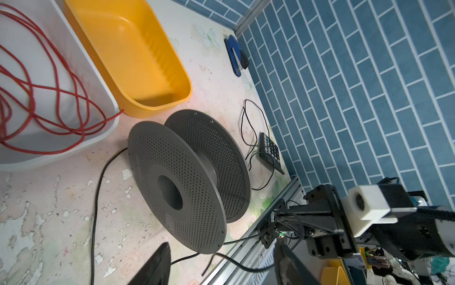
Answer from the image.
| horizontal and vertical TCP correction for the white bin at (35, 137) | 0.262 m left and 0.009 m up |
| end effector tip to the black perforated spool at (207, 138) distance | 0.195 m |
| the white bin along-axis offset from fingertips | 0.157 m |
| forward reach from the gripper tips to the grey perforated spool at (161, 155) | 0.128 m |
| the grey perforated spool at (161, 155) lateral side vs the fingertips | Left |
